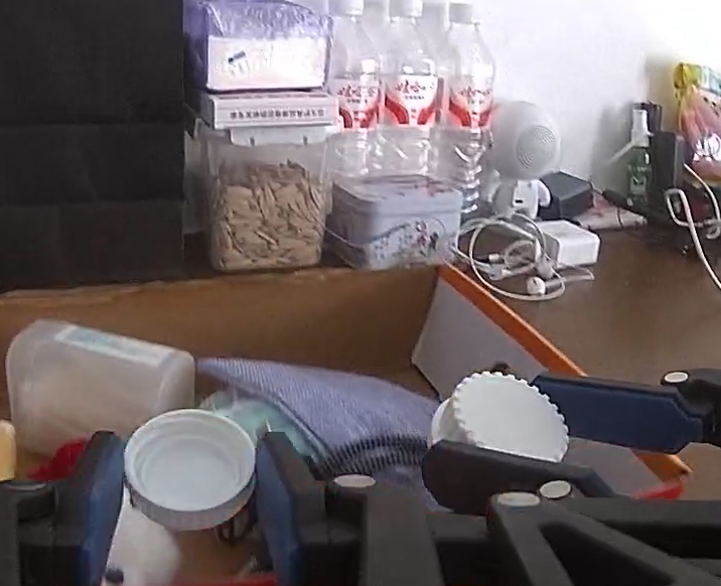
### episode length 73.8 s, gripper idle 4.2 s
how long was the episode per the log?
73.8 s

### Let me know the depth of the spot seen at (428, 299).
Around 46.1 cm

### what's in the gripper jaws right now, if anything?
white round lids or caps

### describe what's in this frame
Black and blue gripper jaws with white round lids over an open cardboard box of mixed items, with plastic bottles, a tub of seeds, a tin and a white camera-like device on the table behind.

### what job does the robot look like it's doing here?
It seems to be handling white lids over an open box, either picking them out or putting them in.

